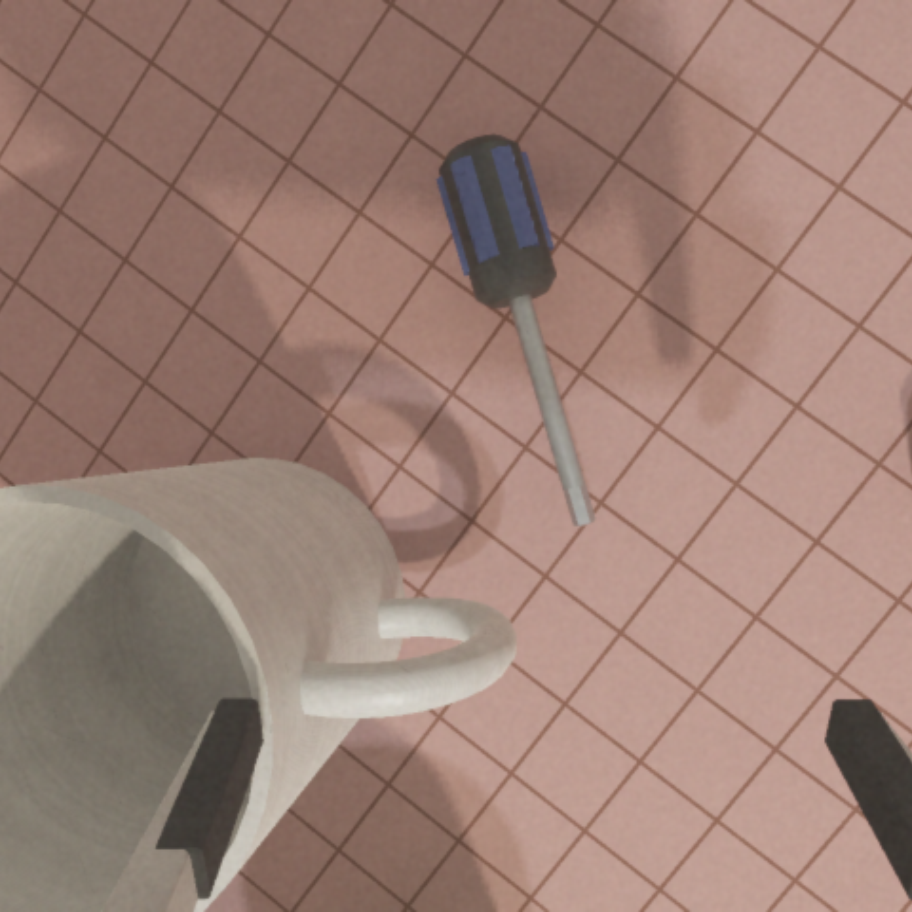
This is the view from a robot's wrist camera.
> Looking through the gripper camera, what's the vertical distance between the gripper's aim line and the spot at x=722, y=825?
About 8.7cm down.
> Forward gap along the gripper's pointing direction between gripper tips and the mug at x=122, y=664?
The mug at x=122, y=664: 8.2cm.
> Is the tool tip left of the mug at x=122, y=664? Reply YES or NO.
NO.
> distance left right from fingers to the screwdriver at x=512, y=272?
Estimate: 0.3cm to the left.
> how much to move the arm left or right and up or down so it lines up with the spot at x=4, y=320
15.4cm to the left and 3.3cm up, then it's aligned.
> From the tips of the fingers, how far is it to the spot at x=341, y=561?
My estimate: 7.3cm.
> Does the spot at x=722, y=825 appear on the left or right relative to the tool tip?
Should be right.
